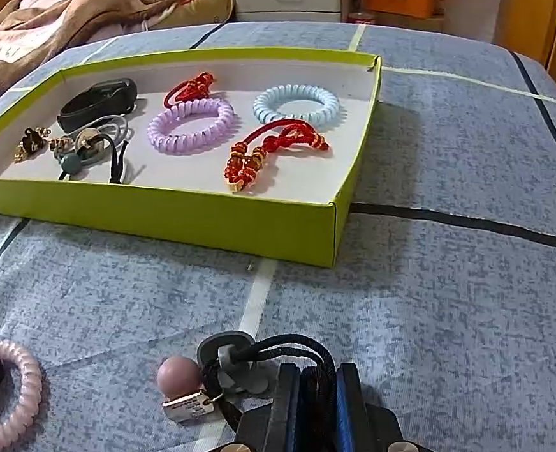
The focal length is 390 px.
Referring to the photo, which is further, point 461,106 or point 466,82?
point 466,82

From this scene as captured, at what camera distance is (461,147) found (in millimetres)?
204

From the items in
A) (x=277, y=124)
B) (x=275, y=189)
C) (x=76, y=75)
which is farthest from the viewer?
(x=76, y=75)

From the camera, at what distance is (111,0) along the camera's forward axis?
82.8cm

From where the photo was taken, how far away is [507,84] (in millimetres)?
265

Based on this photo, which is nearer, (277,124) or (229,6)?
(277,124)

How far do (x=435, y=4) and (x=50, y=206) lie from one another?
5.257ft

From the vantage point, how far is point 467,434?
0.099 m

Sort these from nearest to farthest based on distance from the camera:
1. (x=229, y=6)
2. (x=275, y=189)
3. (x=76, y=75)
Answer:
(x=275, y=189) < (x=76, y=75) < (x=229, y=6)

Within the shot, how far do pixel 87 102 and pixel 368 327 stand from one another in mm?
284

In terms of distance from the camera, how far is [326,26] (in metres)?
0.363

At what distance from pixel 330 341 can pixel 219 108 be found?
0.535 feet

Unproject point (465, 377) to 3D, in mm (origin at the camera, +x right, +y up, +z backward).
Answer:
(62, -49, -113)

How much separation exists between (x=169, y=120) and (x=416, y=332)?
0.633 ft

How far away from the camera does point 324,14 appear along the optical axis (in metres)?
1.230

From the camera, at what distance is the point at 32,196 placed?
179 mm

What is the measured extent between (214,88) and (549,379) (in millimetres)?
264

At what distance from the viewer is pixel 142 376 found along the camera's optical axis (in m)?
0.128

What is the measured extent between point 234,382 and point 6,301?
5.06 inches

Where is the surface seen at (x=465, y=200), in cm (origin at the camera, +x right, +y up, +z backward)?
(8.8, 1.4, -17.2)

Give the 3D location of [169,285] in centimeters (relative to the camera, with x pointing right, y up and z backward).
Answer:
(-4.5, -2.3, -15.4)

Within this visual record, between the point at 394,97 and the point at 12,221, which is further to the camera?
the point at 394,97

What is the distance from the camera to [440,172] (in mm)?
189
